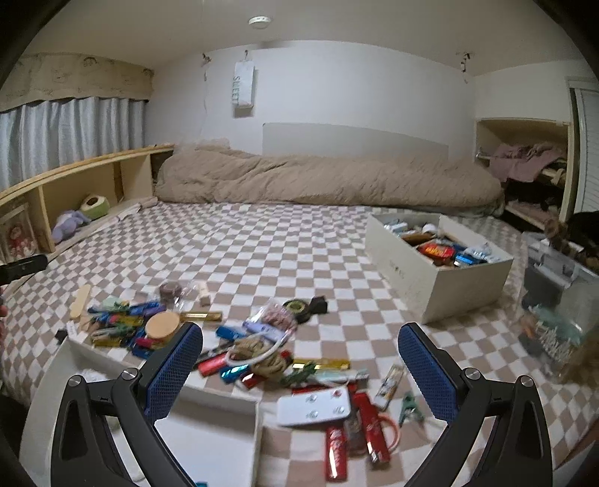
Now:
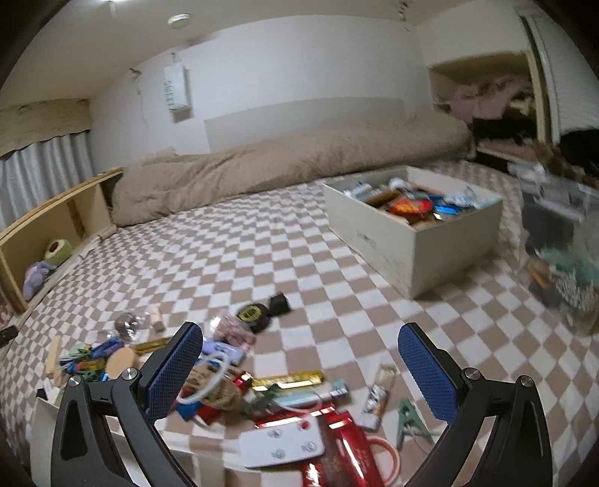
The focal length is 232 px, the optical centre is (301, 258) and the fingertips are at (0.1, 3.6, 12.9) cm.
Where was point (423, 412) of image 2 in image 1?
[420, 404]
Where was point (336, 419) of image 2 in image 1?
[356, 396]
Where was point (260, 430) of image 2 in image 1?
[297, 396]
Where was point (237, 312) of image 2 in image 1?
[284, 303]
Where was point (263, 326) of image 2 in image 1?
[304, 319]
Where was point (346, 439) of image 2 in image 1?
[363, 412]
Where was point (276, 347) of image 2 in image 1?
[314, 337]
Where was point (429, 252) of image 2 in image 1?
[444, 289]
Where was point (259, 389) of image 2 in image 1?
[296, 366]
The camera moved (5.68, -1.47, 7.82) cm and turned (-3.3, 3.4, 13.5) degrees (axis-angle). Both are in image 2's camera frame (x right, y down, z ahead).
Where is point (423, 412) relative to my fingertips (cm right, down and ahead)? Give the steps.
Match in image 1: (420, 404)
Lens distortion: too large to triangulate
Estimated depth ≈ 16.5 cm
Right of the camera ≈ 11.8 cm
Down from the camera ≈ 15.0 cm
Offset = (right, down, depth) - fingertips = (11.8, 15.0, 16.5) - (0.1, 3.6, 12.9) = (11.7, 11.4, 3.6) cm
Between the fingers? no
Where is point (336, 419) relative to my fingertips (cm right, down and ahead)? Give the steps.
Match in image 1: (356, 396)
Lens distortion: too large to triangulate
Estimated depth ≈ 17.6 cm
Right of the camera ≈ 3.2 cm
Down from the camera ≈ 15.0 cm
Offset = (right, down, depth) - fingertips = (3.2, 15.0, 17.6) - (0.1, 3.6, 12.9) = (3.1, 11.4, 4.7) cm
Between the fingers? no
